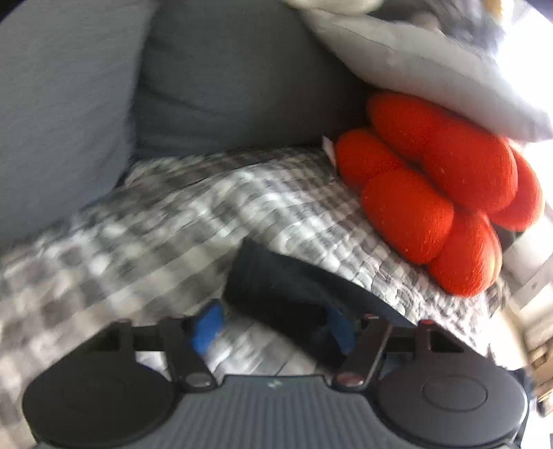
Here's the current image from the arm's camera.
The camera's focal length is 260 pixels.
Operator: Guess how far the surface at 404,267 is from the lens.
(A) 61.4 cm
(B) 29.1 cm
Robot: (B) 29.1 cm
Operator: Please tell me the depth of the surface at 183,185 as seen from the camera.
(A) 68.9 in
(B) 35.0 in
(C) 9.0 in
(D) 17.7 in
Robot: (C) 9.0 in
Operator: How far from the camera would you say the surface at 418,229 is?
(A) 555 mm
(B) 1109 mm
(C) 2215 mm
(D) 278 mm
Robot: (D) 278 mm
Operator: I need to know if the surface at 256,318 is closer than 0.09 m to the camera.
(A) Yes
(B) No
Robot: (B) No
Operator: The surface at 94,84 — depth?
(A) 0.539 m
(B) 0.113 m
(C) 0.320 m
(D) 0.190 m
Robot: (B) 0.113 m
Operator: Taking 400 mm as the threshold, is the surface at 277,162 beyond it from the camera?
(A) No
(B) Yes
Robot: (A) No
